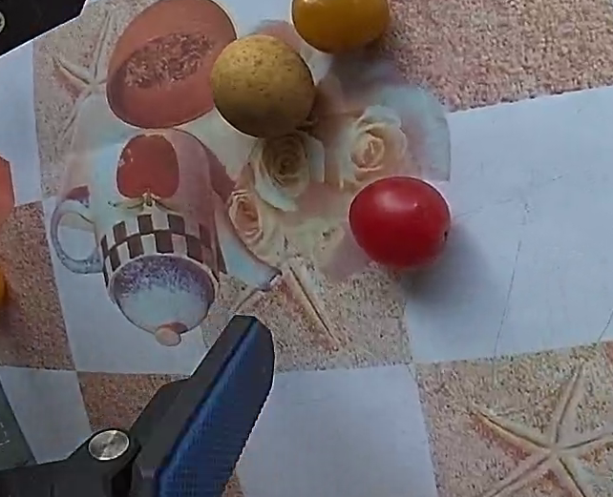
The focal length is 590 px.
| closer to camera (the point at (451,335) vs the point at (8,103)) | The point at (451,335) |
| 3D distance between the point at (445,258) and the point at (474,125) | 0.035 m |
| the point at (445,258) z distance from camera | 0.147 m |
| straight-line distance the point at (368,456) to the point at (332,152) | 0.087 m |
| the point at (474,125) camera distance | 0.139 m |
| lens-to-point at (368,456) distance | 0.164 m |
